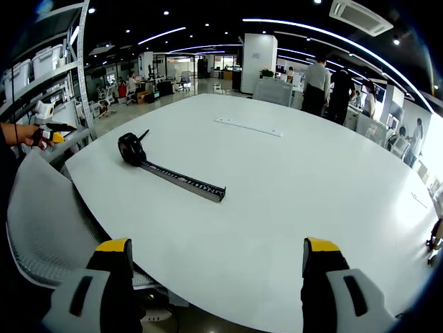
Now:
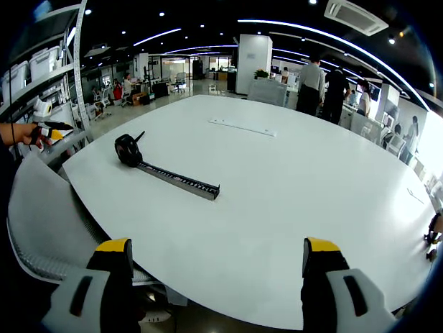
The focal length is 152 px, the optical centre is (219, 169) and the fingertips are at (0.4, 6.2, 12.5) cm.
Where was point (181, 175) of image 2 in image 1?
[186, 176]
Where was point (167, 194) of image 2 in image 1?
[170, 194]
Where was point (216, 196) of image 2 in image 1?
[222, 198]
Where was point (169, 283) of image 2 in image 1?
[170, 286]
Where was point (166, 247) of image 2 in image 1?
[166, 247]
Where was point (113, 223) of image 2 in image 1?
[115, 222]
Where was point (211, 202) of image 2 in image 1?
[215, 203]
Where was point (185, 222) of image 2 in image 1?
[189, 224]
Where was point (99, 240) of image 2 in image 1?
[99, 240]
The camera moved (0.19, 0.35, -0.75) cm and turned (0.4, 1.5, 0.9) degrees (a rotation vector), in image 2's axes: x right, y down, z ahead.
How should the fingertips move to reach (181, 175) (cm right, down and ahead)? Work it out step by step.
In image 1: (186, 176)
Lens distortion: small
Corrected for the turn = (186, 176) rotated by (-0.4, -1.5, -0.9) degrees = (182, 178)
Shift in y = 178 − 175 = 3 px, too small to triangulate
Depth by eye ≈ 34.8 cm
Right of the camera ≈ -8.9 cm
Down from the camera ≈ 1.5 cm
Offset = (right, down, depth) − fingertips = (-8.9, 1.5, 34.8) − (0.4, 6.2, 12.5) = (-9.3, -4.7, 22.3) cm
Would the fingertips close on that exact spot? no
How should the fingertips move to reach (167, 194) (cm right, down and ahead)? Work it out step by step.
In image 1: (170, 194)
Lens distortion: small
Corrected for the turn = (170, 194) rotated by (-0.4, -1.5, -0.9) degrees = (166, 196)
Shift in y = 196 − 194 = 2 px, too small to triangulate
Depth by eye ≈ 31.9 cm
Right of the camera ≈ -11.5 cm
Down from the camera ≈ 5.6 cm
Offset = (right, down, depth) − fingertips = (-11.5, 5.6, 31.9) − (0.4, 6.2, 12.5) = (-11.9, -0.6, 19.4) cm
Would the fingertips close on that exact spot? no
